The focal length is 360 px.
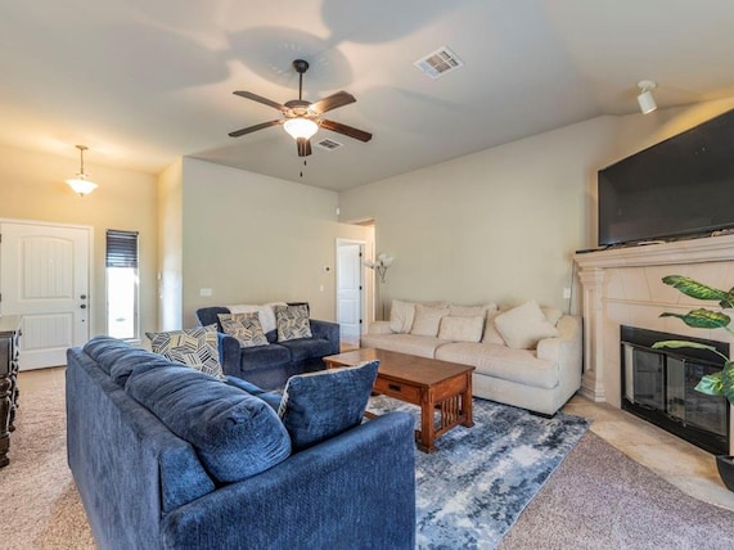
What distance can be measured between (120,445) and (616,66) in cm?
388

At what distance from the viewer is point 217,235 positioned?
17.0ft

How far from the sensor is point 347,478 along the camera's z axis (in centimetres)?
117

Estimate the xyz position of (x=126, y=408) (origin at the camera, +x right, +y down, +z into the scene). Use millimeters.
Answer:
(-786, 435, 1176)

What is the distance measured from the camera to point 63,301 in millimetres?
4981

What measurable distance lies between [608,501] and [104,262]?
6.31m

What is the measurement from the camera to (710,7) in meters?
2.14

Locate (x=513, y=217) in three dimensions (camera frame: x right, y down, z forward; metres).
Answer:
(1.83, -0.71, 4.58)

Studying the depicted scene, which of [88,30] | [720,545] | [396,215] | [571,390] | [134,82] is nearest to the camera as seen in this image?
[720,545]

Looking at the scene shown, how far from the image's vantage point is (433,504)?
198cm

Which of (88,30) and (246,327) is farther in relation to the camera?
(246,327)

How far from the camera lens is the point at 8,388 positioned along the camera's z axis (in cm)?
232

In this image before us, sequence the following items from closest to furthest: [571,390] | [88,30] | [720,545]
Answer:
1. [720,545]
2. [88,30]
3. [571,390]

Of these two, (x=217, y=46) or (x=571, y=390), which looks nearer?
(x=217, y=46)

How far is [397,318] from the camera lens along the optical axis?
5060mm

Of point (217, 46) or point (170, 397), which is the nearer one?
point (170, 397)

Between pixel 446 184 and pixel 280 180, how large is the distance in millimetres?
2682

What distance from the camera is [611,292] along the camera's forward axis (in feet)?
11.7

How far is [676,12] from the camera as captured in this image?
2.21 meters

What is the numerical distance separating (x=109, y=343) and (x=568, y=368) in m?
3.68

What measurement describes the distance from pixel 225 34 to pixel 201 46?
258 mm

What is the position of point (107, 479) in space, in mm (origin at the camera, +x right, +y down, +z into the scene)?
(-939, 741, 1298)

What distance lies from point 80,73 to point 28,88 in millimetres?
663
